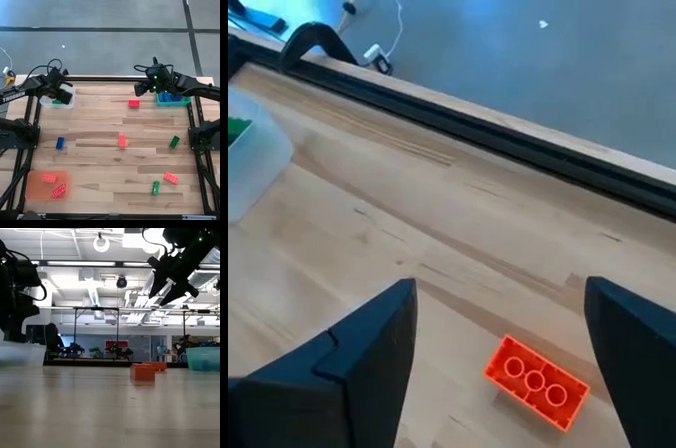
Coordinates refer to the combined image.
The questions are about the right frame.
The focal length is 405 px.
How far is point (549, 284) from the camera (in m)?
0.317
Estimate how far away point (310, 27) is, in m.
0.485
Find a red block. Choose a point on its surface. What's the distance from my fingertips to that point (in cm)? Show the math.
Where the fingertips would meet: at (506, 294), depth ≈ 10.9 cm
Red block: at (535, 376), depth ≈ 27.4 cm
Forward = object depth − fingertip depth = 27.4 − 10.9 = 16.5 cm
Right of the fingertips ≈ 3.6 cm
Down from the fingertips ≈ 8.4 cm
Distance = √(forward² + right² + down²) = √(16.5² + 3.6² + 8.4²) = 18.9 cm
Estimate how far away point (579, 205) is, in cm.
33.8
